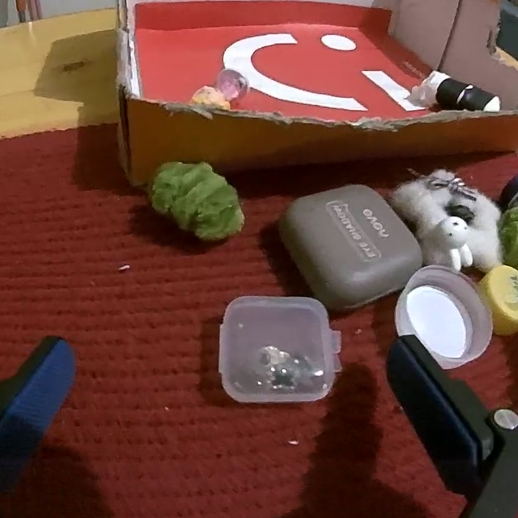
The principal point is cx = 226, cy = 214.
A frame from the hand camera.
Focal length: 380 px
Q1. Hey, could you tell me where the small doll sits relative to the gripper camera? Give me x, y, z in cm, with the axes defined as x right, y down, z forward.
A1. (-0.5, -7.1, 18.5)

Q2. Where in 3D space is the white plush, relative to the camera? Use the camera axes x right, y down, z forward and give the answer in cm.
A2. (9.0, -0.3, 14.0)

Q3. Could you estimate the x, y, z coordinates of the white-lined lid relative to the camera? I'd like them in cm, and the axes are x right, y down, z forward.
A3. (8.1, 3.6, 12.6)

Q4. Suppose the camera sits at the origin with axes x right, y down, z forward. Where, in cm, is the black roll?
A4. (15.7, -9.2, 21.1)

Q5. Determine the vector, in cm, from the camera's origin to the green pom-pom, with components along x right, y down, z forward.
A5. (-1.2, -1.1, 13.4)

